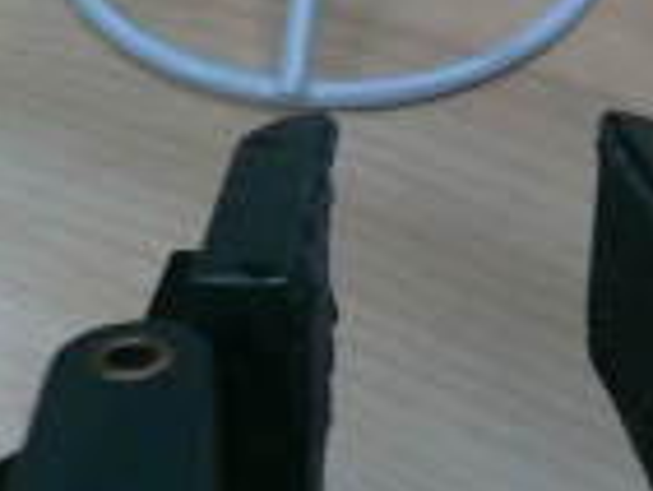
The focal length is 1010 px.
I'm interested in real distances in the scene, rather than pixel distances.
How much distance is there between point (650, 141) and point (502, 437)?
0.08 m

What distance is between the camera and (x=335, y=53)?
0.687 feet

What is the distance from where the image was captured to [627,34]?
0.21 metres

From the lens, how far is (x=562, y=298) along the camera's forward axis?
175 mm

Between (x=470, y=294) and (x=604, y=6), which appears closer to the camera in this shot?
(x=470, y=294)

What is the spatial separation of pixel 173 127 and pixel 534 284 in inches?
3.03

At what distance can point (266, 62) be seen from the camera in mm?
208

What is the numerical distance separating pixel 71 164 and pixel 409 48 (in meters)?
0.07

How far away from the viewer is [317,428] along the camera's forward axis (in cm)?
8.5

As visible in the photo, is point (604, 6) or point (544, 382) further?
point (604, 6)

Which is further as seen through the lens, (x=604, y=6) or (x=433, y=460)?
(x=604, y=6)

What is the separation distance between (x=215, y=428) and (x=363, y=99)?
0.447 ft

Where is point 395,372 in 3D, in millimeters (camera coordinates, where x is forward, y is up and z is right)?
(169, -21, 12)

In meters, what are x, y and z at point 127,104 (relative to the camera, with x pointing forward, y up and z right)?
(0.203, 0.029, -0.040)

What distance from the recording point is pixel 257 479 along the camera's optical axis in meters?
0.08

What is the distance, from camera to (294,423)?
0.265 ft

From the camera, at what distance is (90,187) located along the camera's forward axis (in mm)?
192

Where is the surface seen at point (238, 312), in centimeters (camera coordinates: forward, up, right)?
(7.8, -0.5, -0.7)

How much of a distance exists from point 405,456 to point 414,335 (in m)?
0.02

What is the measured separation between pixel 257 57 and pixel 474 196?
5.6cm

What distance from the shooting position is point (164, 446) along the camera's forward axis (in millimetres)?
65
